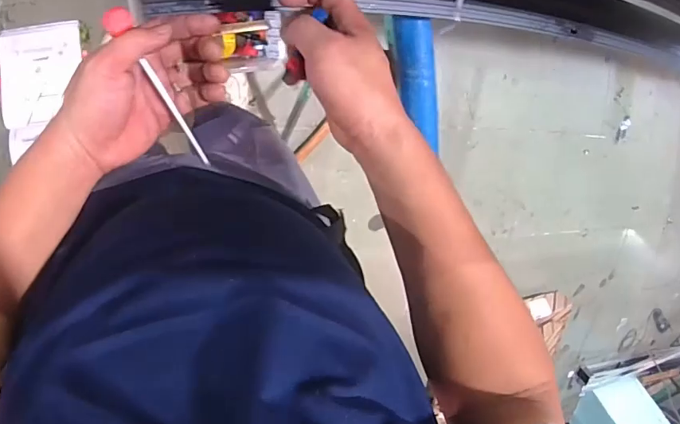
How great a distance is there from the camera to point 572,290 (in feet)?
6.930

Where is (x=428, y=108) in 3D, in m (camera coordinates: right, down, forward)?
(0.120, -0.130, 0.617)

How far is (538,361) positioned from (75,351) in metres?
0.324

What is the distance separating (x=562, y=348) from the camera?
2355 mm

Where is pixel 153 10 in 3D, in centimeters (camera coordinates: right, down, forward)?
(-16.3, -19.6, 41.4)

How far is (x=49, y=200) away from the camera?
11.92 inches

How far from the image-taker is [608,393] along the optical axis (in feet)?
8.162

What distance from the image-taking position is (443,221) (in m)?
0.350

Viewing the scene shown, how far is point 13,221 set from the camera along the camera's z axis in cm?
27.9

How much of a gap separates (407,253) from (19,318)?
29.0 cm

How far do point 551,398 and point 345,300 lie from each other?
0.188 m

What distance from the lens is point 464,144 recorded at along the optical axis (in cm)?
158.4

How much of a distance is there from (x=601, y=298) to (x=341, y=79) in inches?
94.44

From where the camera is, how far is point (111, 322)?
0.781 ft

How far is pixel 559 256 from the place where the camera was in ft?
6.462

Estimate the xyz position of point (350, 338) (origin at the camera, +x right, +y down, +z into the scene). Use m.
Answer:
(0.008, 0.072, 0.280)

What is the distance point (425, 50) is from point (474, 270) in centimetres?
34.0
